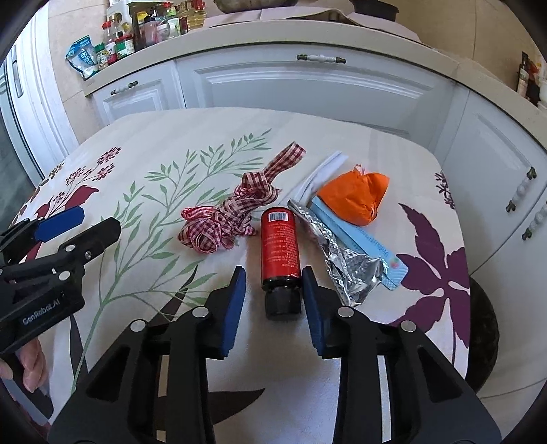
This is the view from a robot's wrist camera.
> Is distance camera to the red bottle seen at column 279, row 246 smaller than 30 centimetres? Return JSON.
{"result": true}
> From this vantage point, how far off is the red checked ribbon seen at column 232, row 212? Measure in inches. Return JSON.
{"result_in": 5.3}
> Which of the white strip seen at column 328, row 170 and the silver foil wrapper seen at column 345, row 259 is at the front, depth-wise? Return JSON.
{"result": "silver foil wrapper"}
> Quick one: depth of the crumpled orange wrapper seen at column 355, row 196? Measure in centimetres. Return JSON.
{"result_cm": 13.1}
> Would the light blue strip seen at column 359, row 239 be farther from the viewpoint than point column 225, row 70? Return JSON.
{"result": false}
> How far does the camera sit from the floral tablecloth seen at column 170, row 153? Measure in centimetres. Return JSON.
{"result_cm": 24.5}
